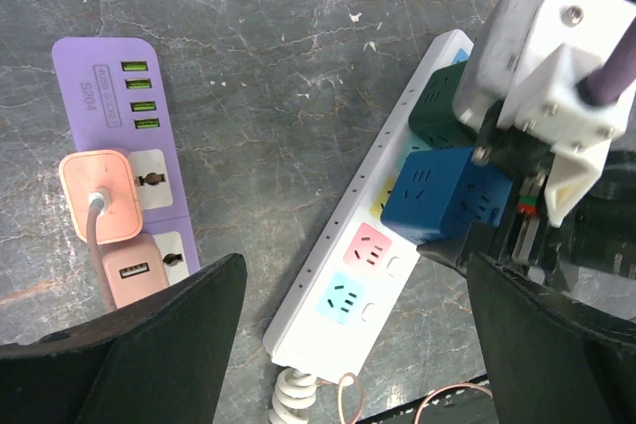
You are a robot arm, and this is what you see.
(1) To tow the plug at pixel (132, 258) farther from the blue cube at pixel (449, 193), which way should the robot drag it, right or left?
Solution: left
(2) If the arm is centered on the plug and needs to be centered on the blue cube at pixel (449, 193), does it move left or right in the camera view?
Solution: right
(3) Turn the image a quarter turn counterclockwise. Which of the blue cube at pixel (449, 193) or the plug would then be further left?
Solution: the blue cube
